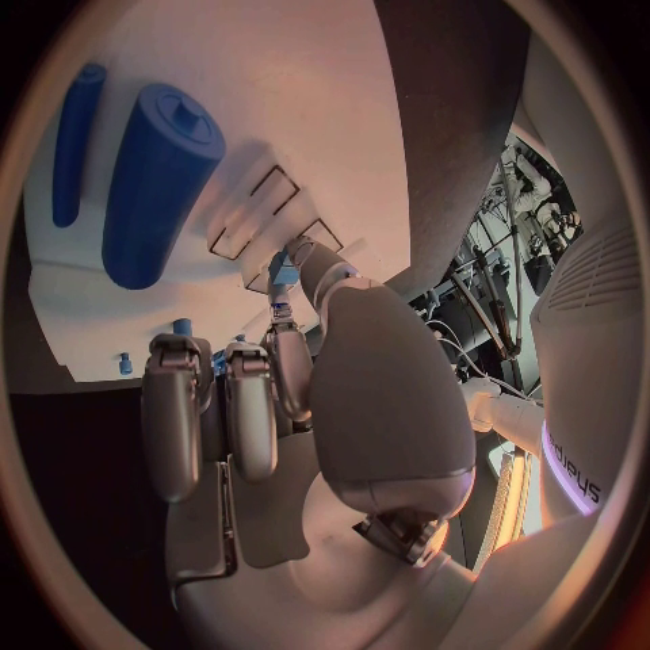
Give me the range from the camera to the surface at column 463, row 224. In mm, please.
~222 millimeters
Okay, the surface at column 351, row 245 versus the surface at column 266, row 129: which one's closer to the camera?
The surface at column 266, row 129
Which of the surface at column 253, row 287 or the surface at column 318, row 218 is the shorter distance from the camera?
The surface at column 318, row 218
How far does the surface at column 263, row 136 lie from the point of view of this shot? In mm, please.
~63 millimeters
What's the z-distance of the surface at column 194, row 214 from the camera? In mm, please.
~78 millimeters
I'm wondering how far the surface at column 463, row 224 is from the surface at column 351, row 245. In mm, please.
~217 millimeters
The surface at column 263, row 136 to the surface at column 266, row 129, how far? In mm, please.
~3 millimeters
